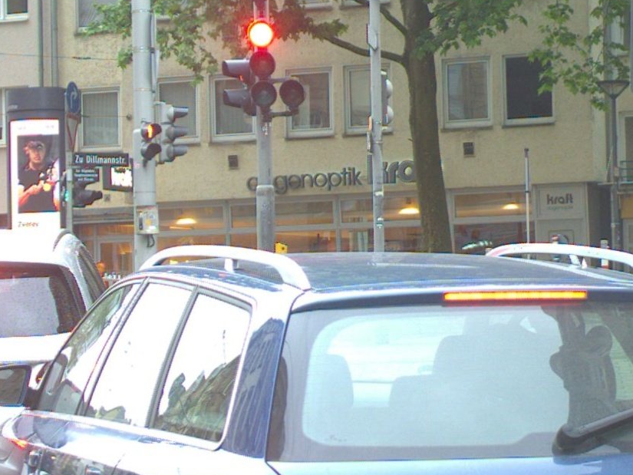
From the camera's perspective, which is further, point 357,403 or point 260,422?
point 357,403

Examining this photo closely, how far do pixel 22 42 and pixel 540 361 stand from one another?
5907 centimetres

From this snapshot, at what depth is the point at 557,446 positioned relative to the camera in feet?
18.4

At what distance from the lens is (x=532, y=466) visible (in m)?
5.55

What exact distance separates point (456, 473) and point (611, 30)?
52122 mm

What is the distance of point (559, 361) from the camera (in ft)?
18.7

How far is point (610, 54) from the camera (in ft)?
187

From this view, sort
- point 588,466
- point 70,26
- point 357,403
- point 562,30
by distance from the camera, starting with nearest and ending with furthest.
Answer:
point 588,466 < point 357,403 < point 562,30 < point 70,26

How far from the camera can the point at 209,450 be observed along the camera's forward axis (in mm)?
5932

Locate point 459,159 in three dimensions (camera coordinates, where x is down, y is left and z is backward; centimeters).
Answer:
(-149, -275, -5054)

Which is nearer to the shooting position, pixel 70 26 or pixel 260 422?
pixel 260 422

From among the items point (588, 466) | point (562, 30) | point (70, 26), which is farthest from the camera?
point (70, 26)

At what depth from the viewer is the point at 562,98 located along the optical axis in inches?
2487

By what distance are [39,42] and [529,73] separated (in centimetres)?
1294

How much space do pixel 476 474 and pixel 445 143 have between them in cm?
4499

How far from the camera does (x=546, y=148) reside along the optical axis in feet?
189

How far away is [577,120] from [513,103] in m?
1.56

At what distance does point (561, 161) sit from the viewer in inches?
2259

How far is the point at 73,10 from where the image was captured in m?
63.6

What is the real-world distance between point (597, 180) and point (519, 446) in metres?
52.2

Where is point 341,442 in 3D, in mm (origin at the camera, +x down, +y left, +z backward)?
(431, -53, -5552)

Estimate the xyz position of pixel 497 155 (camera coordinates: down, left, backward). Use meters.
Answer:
(-1.79, -4.00, -57.96)

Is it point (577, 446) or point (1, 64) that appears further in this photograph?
point (1, 64)
